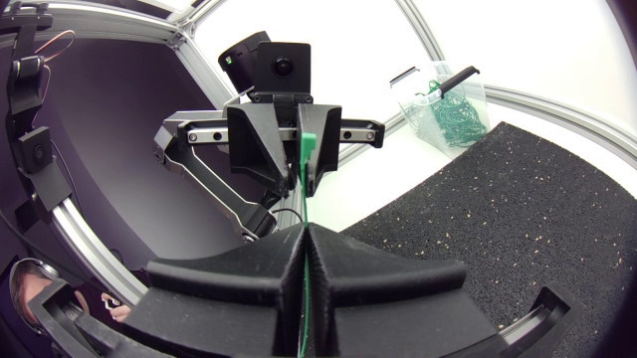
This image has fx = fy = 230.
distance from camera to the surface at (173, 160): 39.0 cm.
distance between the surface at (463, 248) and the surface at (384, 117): 60.6 cm.
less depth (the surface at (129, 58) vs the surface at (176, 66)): The surface at (129, 58).
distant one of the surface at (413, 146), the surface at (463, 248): The surface at (413, 146).
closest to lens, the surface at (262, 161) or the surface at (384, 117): The surface at (262, 161).
